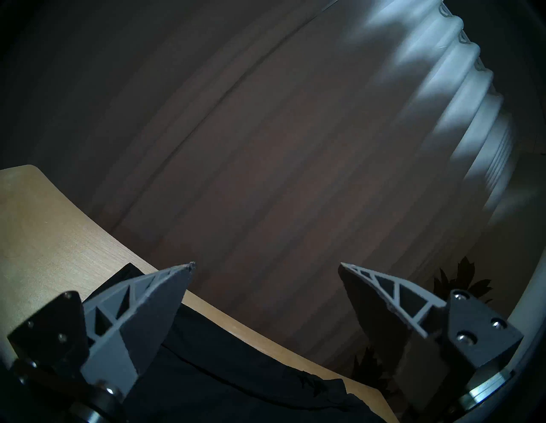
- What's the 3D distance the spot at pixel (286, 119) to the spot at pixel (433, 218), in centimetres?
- Approximately 104.8 cm.
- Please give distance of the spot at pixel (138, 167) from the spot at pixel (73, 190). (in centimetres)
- Approximately 31.9 cm.
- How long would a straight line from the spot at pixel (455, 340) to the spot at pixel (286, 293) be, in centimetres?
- Approximately 110.7 cm.
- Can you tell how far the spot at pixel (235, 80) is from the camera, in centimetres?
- Approximately 78.8 cm.
